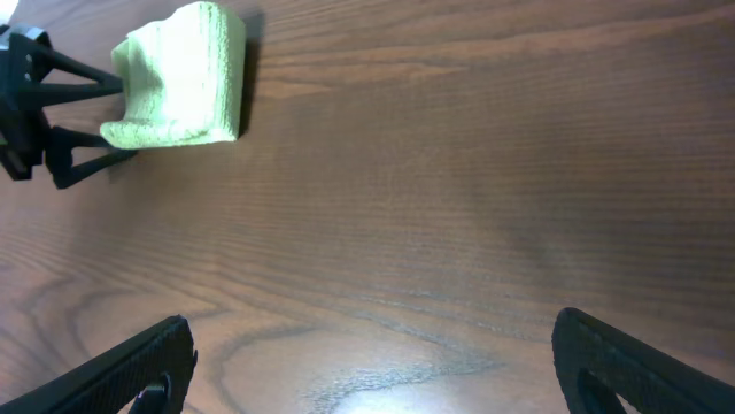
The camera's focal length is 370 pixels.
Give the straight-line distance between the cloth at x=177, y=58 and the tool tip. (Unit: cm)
approximately 34.0 centimeters
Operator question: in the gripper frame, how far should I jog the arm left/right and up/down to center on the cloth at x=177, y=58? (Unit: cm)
left: 17.2 centimeters, up: 5.3 centimeters
